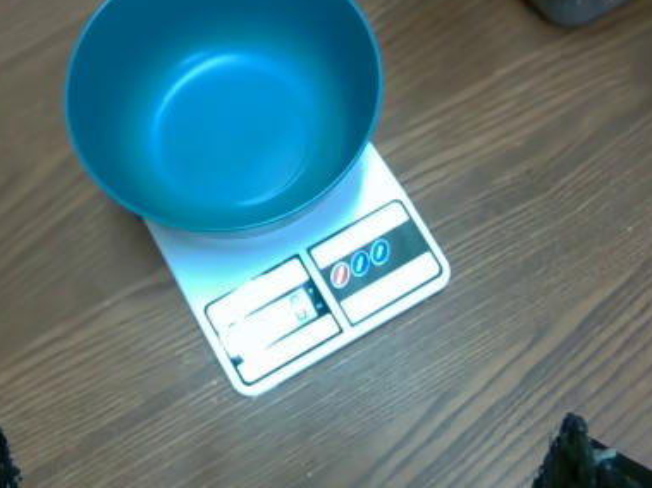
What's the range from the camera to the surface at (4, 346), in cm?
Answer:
34 centimetres.
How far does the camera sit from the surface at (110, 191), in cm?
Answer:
27 centimetres.
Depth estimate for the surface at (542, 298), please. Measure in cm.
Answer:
36 centimetres.
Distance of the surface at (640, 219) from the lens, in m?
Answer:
0.38 metres.
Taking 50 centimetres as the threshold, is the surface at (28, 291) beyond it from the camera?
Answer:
No.
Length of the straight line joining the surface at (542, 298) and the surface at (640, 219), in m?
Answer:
0.09 metres.
